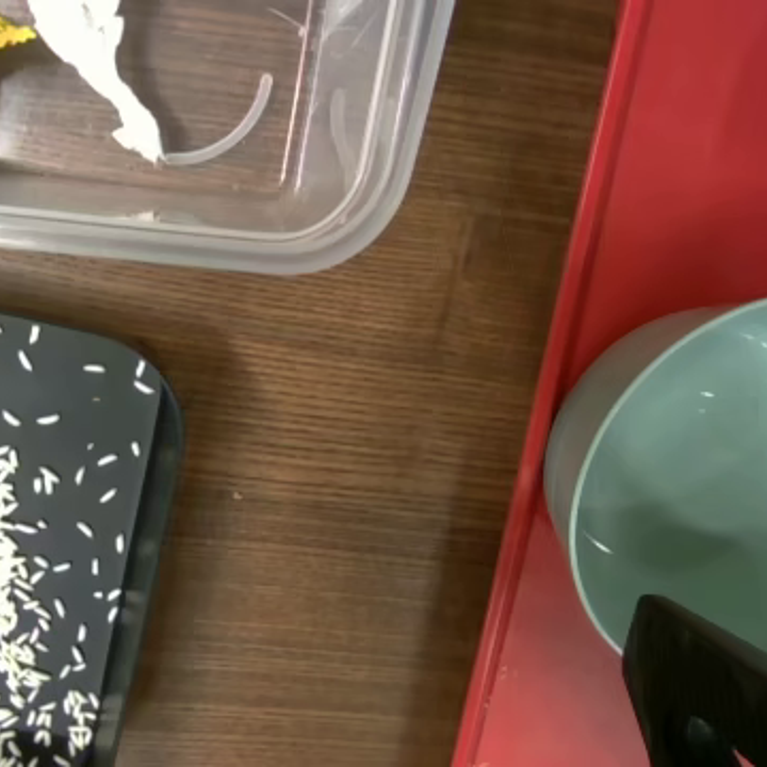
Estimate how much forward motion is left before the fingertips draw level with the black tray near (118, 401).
12 cm.
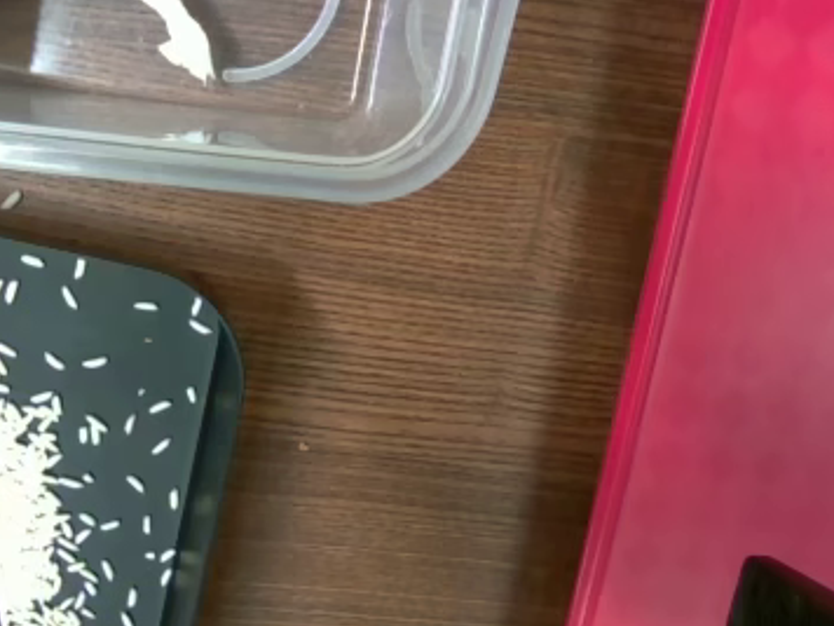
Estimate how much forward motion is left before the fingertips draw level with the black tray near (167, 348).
12 cm.
